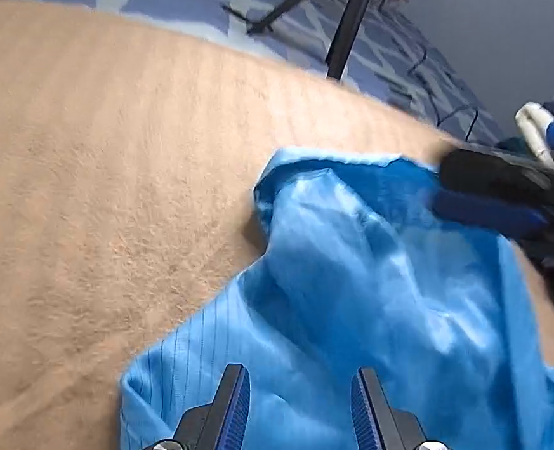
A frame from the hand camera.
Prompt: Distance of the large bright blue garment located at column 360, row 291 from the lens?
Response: Approximately 16 cm.

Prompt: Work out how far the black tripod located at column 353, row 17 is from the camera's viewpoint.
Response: Close to 38 cm.

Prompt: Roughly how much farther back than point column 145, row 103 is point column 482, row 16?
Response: Around 111 cm deeper.

